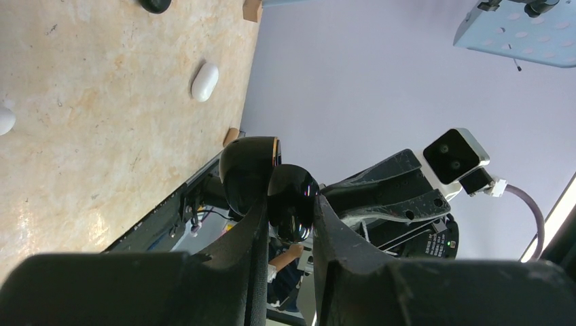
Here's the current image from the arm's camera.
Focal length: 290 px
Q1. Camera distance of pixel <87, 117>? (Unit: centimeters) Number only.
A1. 25.2

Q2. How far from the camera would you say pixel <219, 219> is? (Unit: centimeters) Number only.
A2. 84.9

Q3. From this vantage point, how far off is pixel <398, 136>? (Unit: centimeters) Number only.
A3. 82.3

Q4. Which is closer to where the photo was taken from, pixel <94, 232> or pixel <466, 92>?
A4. pixel <94, 232>

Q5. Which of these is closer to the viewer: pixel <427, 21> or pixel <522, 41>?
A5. pixel <522, 41>

